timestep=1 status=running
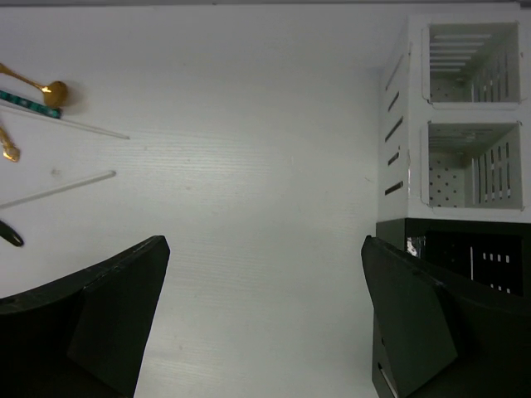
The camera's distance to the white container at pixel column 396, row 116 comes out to 330 mm.
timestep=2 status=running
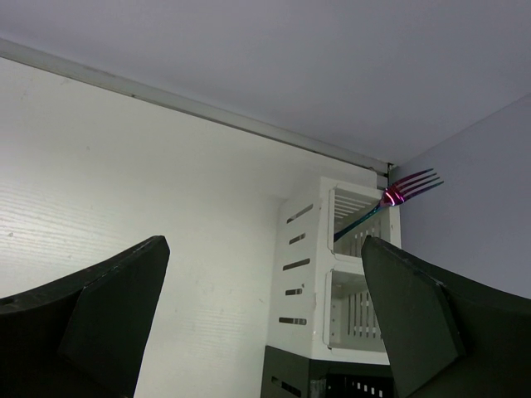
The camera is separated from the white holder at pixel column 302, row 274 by 356 mm.
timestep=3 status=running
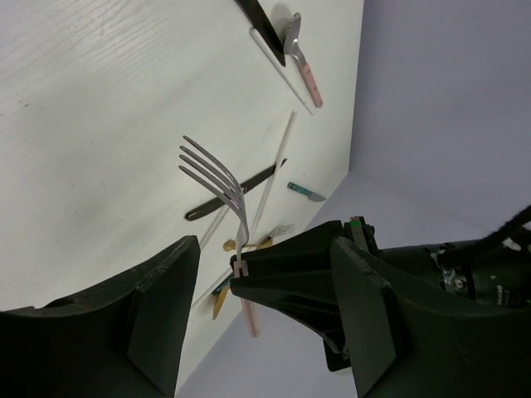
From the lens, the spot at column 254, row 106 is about 419 mm away.
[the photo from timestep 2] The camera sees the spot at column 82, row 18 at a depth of 385 mm.
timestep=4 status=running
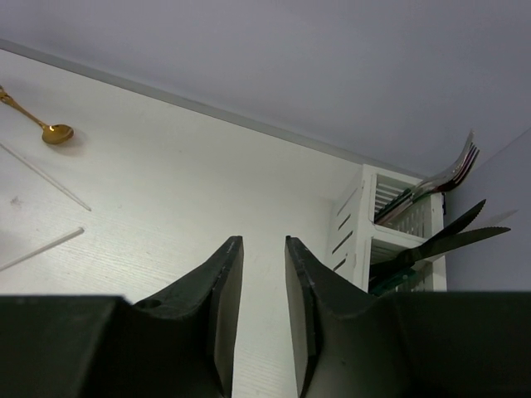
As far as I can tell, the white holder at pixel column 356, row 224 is 383 mm from the camera.
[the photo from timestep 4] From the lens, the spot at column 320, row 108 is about 556 mm away.
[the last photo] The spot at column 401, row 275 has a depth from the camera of 376 mm.
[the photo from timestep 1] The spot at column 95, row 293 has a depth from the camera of 88 mm.
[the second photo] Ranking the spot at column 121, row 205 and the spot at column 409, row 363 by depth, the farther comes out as the spot at column 121, row 205.
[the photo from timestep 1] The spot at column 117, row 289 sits 102 mm from the camera.
